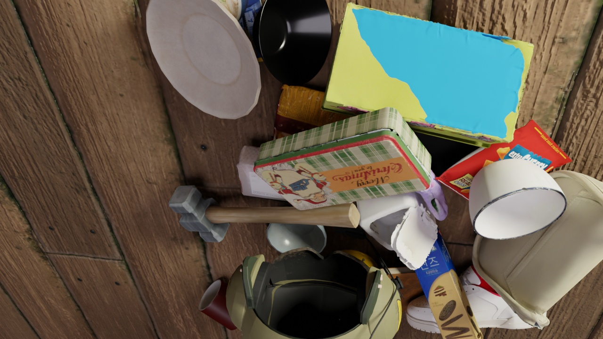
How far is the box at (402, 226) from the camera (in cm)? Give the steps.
Opposite edges: (356, 202), (425, 260)
Actual size across the view: about 13.8 cm
Size in pixels = sqrt((425 - 356)^2 + (260 - 202)^2) = 90 px
Focal length: about 430 px
Depth = focal length * actual size / size in pixels = 430 * 13.8 / 90 = 65.9 cm
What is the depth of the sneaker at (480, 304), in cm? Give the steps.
Opposite edges: (408, 322), (520, 318)
Actual size across the view: about 20.2 cm
Size in pixels = sqrt((520 - 408)^2 + (322 - 318)^2) = 112 px
Depth = focal length * actual size / size in pixels = 430 * 20.2 / 112 = 77.6 cm
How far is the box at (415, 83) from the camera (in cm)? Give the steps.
Opposite edges: (333, 56), (521, 99)
Actual size across the view: about 23.0 cm
Size in pixels = sqrt((521 - 333)^2 + (99 - 56)^2) = 193 px
Depth = focal length * actual size / size in pixels = 430 * 23.0 / 193 = 51.2 cm
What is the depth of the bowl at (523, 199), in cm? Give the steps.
Opposite edges: (468, 200), (566, 200)
Actual size across the view: about 12.9 cm
Size in pixels = 566 - 468 = 98 px
Depth = focal length * actual size / size in pixels = 430 * 12.9 / 98 = 56.6 cm
